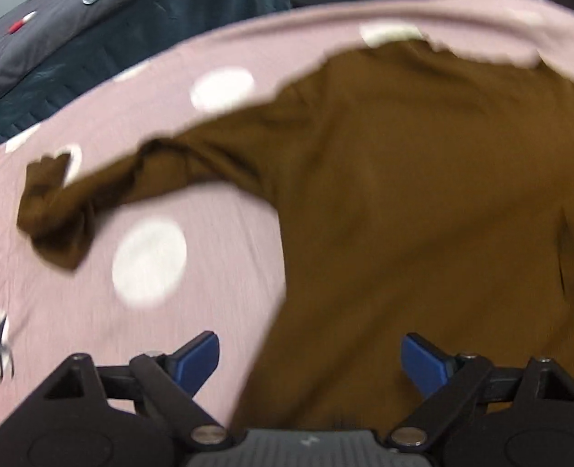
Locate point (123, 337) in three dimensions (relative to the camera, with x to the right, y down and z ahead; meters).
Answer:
(-0.120, 0.073, 0.221)

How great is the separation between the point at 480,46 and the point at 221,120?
303mm

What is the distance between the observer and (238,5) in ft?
2.183

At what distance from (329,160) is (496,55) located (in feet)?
0.845

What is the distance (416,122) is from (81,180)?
28.2 centimetres

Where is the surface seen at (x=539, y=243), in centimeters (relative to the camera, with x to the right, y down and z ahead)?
(18.1, 0.4, 19.9)

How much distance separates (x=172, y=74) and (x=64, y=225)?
0.214 meters

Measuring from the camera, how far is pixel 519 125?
0.243 metres

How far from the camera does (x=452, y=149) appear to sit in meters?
0.241

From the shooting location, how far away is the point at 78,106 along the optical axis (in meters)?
0.363

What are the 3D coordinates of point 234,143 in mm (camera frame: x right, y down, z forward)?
(-42, -72, 265)

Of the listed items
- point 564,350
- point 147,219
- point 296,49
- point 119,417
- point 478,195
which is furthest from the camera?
point 296,49

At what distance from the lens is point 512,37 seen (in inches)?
11.97

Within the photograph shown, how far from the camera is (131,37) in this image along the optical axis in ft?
2.030

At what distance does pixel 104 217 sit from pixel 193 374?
21.6 cm

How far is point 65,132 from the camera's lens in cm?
33.9

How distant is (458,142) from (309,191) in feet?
0.420

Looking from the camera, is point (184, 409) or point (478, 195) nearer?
point (184, 409)

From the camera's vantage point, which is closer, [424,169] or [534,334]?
[534,334]

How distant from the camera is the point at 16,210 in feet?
0.951

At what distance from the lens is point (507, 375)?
76 millimetres

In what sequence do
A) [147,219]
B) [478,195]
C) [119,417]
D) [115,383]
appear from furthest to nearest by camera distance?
[147,219]
[478,195]
[115,383]
[119,417]

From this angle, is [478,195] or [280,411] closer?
[280,411]
